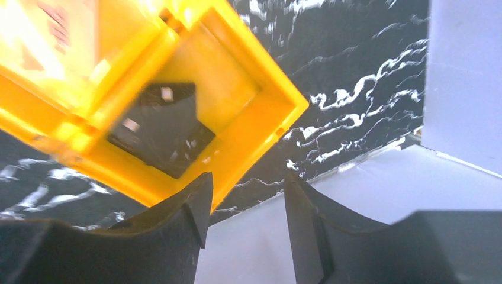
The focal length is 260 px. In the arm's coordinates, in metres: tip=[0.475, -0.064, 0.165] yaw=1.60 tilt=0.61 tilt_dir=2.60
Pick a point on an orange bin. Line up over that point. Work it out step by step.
Orange bin: pixel (254, 148)
Spot straight below the gripper: (195, 116)
Error right in the picture ≈ 0.041 m
Error up in the picture ≈ -0.018 m
Picture right, in the arm's axes = (cos(yaw), sin(yaw)) = (cos(1.60), sin(1.60)) = (-0.029, 1.000)
Picture up, in the arm's axes = (-sin(yaw), cos(yaw)) = (-1.000, -0.029)
Move = error right × picture right + error up × picture up = 0.041 × (-0.029, 1.000) + (-0.018) × (-1.000, -0.029) = (0.017, 0.042) m
Goal = tip + move = (0.475, -0.064) + (0.017, 0.042) = (0.492, -0.022) m
Length of the move = √(0.017² + 0.042²) = 0.045 m
Lined up to begin with (within 0.02 m)? 0.045 ≥ 0.02, so no
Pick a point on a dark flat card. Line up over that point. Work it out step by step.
Dark flat card: pixel (157, 131)
Spot straight below the gripper: (195, 116)
Error right in the picture ≈ -0.039 m
Error up in the picture ≈ -0.011 m
Picture right, in the arm's axes = (cos(yaw), sin(yaw)) = (cos(1.60), sin(1.60)) = (-0.029, 1.000)
Picture up, in the arm's axes = (-sin(yaw), cos(yaw)) = (-1.000, -0.029)
Move = error right × picture right + error up × picture up = -0.039 × (-0.029, 1.000) + (-0.011) × (-1.000, -0.029) = (0.012, -0.039) m
Goal = tip + move = (0.475, -0.064) + (0.012, -0.039) = (0.487, -0.103) m
Length of the move = √(0.012² + (-0.039)²) = 0.041 m
Lined up to begin with (within 0.02 m)? 0.041 ≥ 0.02, so no
